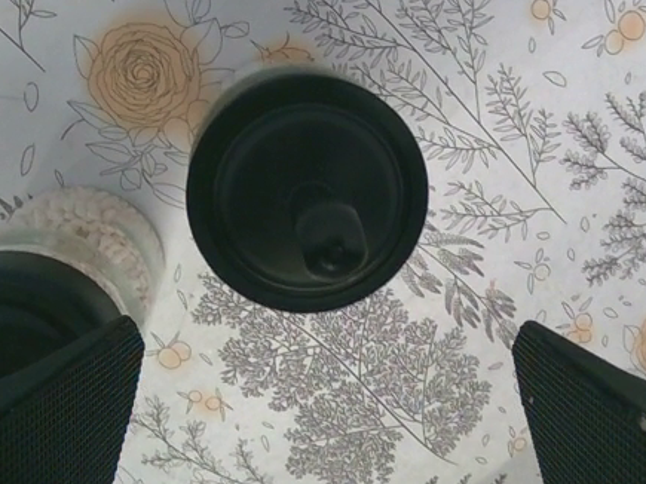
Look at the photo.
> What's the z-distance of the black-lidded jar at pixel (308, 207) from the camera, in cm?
12.9 centimeters
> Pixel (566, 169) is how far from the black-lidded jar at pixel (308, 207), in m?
0.193 meters
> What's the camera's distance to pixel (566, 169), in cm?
28.3 centimeters
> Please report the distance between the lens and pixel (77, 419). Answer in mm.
112 millimeters
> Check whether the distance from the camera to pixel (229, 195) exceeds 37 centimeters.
No
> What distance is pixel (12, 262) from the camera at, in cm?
17.0 centimeters
